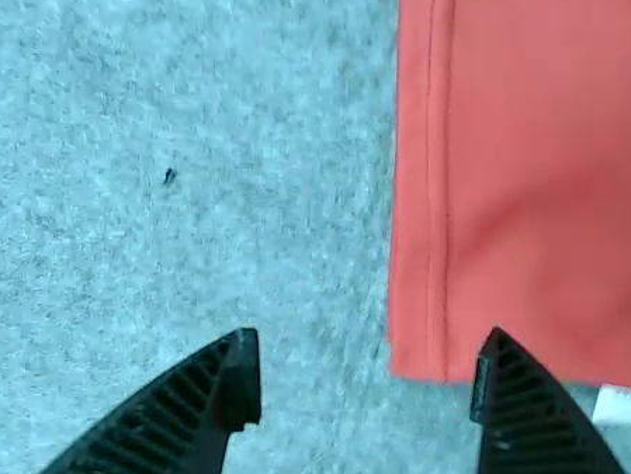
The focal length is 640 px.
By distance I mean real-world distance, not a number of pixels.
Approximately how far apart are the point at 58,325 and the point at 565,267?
183mm

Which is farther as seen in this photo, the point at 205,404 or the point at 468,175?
the point at 468,175

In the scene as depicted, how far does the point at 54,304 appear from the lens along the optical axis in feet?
0.795

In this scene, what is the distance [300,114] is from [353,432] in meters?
0.112

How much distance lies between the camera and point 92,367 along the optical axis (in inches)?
9.52

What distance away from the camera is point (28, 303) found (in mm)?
244

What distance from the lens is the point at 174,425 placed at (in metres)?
0.099

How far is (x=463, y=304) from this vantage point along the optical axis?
0.214 m

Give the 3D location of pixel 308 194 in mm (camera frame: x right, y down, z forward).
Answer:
(-2, -15, 221)

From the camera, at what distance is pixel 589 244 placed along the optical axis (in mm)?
205

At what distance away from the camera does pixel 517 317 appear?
21.1 cm

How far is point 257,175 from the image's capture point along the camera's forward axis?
224 mm

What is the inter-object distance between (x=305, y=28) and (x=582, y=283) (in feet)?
0.401

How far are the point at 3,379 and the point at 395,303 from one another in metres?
0.158

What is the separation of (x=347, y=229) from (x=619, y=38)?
0.330ft

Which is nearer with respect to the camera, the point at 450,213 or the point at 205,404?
the point at 205,404

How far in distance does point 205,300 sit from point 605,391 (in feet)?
0.446

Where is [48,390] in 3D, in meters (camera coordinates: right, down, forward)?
(-0.105, 0.060, 0.246)

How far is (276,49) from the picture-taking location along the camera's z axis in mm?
219

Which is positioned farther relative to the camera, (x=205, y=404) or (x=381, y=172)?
(x=381, y=172)

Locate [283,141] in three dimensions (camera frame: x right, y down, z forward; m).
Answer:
(-0.011, -0.033, 0.222)
